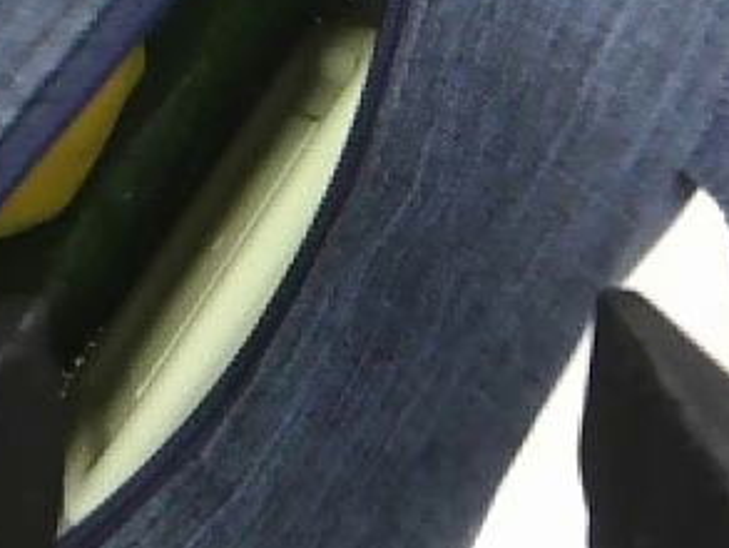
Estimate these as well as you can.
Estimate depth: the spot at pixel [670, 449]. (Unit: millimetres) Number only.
96
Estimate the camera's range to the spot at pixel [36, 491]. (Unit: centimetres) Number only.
10.9
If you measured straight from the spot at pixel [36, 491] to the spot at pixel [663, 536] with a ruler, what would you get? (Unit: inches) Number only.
2.1
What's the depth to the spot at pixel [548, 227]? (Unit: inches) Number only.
6.0
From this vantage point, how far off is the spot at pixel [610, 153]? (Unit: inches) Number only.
5.8
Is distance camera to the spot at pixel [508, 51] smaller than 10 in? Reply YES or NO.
YES.
